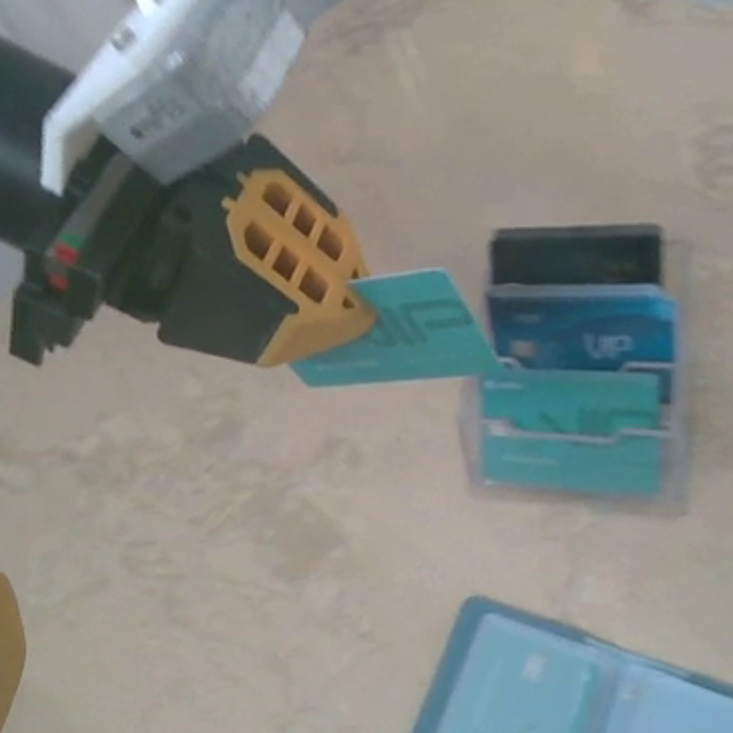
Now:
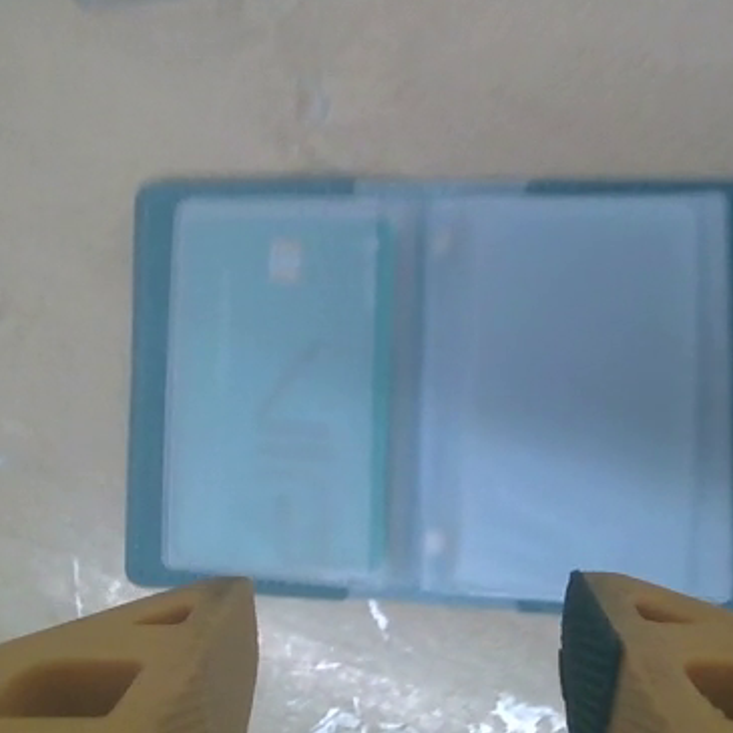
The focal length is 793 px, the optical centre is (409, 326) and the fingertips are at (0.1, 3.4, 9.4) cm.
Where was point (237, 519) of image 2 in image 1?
out of view
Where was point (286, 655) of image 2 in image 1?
out of view
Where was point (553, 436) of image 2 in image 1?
out of view
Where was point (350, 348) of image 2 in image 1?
out of view
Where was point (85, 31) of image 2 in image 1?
[467, 508]
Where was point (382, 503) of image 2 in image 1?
out of view
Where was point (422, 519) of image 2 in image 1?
out of view
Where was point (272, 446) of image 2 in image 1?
out of view
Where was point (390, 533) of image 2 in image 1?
out of view
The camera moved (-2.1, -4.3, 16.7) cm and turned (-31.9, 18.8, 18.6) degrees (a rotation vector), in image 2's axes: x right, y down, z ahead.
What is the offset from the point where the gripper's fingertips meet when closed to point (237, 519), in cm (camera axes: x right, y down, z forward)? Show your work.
Same point in image 1: out of view, so can't triangulate
Estimated depth ~ 19.8 cm
Right of the camera = (x - centre x) * depth / focal length = (237 - 409) * 19.8 / 793 = -4.3 cm
Down from the camera = (y - centre y) * depth / focal length = (519 - 326) * 19.8 / 793 = 4.8 cm
Offset = (right, down, depth) - fingertips = (-4.3, 4.8, 19.8) - (0.1, 3.4, 9.4) = (-4.4, 1.4, 10.4) cm
If I closed now, would that point be between the fingertips? no
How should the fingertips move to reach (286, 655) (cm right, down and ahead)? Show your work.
Same point in image 1: out of view, so can't triangulate
Estimated depth ~ 20.1 cm
Right of the camera = (x - centre x) * depth / focal length = (286 - 409) * 20.1 / 793 = -3.1 cm
Down from the camera = (y - centre y) * depth / focal length = (655 - 326) * 20.1 / 793 = 8.3 cm
Offset = (right, down, depth) - fingertips = (-3.1, 8.3, 20.1) - (0.1, 3.4, 9.4) = (-3.2, 4.9, 10.7) cm
If I closed now, would that point be between the fingertips? no
